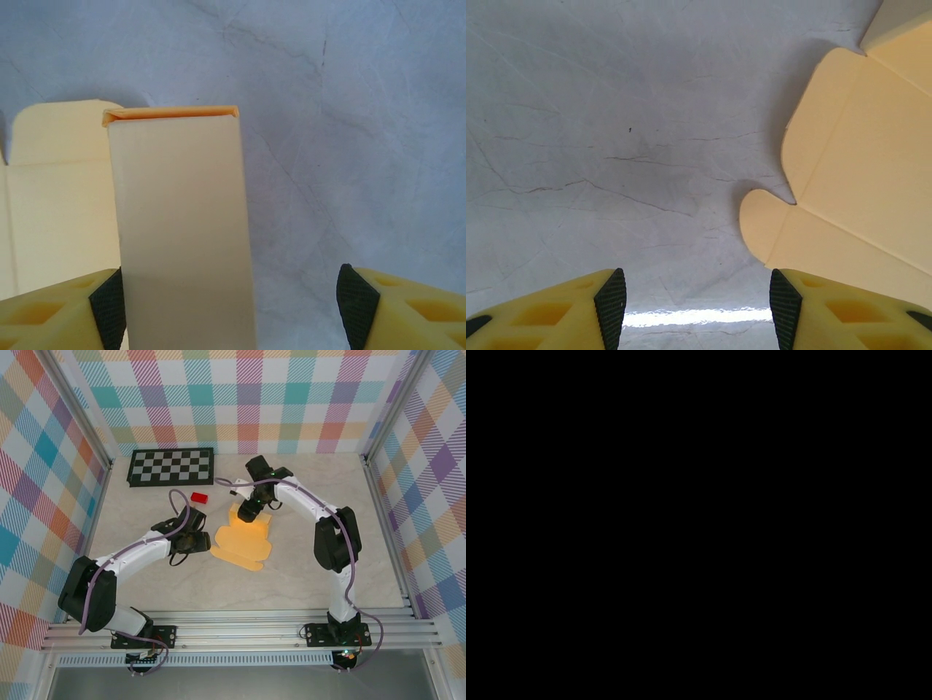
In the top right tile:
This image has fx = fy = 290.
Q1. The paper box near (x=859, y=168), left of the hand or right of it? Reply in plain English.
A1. Relative to my fingers, the paper box near (x=859, y=168) is on my right.

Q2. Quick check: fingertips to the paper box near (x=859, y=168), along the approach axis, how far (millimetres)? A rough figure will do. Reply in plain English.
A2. The gripper's remaining advance to be level with the paper box near (x=859, y=168) is 91 millimetres.

